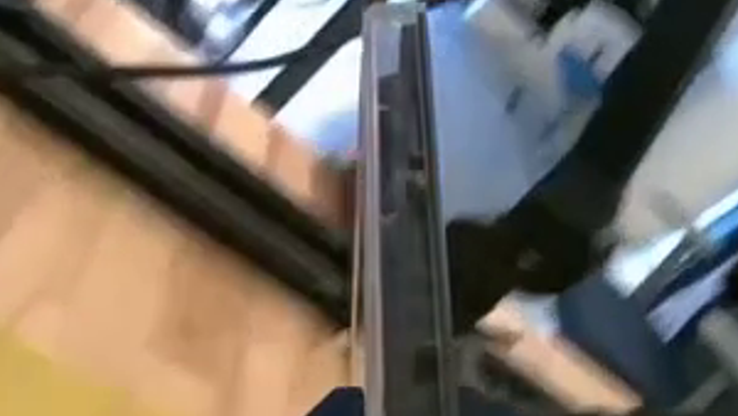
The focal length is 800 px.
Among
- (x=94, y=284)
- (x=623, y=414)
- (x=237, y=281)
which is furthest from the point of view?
(x=623, y=414)

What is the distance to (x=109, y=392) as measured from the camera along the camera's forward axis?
360mm

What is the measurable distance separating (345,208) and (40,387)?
34.5 centimetres

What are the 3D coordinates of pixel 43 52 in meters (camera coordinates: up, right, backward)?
(0.090, -0.192, -0.469)

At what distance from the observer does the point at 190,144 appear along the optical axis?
1.680ft

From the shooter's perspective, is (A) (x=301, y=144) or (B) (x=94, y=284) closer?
(B) (x=94, y=284)

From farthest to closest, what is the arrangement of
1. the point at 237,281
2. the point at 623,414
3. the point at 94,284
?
1. the point at 623,414
2. the point at 237,281
3. the point at 94,284

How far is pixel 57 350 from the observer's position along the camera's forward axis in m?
0.355

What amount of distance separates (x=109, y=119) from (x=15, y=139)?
2.49 inches

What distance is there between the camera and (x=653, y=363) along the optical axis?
2002 mm

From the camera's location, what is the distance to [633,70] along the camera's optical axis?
485 mm

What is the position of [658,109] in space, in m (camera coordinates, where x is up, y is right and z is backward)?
(0.056, 0.168, -0.479)

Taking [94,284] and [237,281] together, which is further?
[237,281]

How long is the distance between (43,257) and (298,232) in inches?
7.76

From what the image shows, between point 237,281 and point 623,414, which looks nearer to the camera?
point 237,281

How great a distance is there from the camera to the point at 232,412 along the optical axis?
411mm

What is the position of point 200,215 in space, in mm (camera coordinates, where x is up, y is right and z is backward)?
(-5, -104, -489)

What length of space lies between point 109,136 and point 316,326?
17.5cm

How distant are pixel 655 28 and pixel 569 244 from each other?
134mm

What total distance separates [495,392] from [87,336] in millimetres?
332

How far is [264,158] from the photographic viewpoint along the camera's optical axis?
606 millimetres

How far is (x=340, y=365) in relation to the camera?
509 mm

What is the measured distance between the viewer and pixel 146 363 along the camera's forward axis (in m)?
0.390
